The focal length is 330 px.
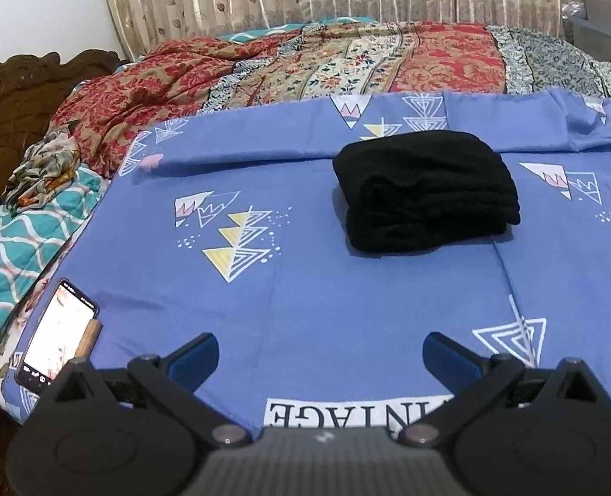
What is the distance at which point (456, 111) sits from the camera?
0.486 m

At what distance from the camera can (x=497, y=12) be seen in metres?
0.868

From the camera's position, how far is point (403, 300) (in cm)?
30.0

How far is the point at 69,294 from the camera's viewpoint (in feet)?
1.129

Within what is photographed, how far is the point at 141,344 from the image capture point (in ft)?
1.048

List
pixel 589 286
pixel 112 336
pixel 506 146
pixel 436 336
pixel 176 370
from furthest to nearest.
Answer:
pixel 506 146, pixel 112 336, pixel 589 286, pixel 436 336, pixel 176 370

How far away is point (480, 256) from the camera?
31.3cm

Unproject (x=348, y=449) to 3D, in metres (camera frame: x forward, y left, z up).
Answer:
(0.053, -0.008, -0.039)

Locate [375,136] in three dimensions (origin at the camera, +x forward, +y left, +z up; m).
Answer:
(0.525, -0.118, 0.192)

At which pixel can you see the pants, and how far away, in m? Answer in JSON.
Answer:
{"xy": [426, 192], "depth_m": 0.314}

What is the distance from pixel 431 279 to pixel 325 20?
1172 millimetres

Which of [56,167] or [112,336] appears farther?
[56,167]

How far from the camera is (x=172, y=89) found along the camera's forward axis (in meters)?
0.779

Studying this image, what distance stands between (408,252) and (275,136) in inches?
13.73

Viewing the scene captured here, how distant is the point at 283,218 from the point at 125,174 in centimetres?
47.2

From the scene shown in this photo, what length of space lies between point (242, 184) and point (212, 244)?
0.500ft

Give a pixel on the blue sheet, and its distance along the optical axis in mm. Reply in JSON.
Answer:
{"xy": [317, 292], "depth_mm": 329}

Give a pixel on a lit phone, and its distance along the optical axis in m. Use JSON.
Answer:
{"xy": [57, 336], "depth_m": 0.315}

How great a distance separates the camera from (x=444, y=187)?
30.9cm

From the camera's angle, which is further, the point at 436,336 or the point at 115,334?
the point at 115,334
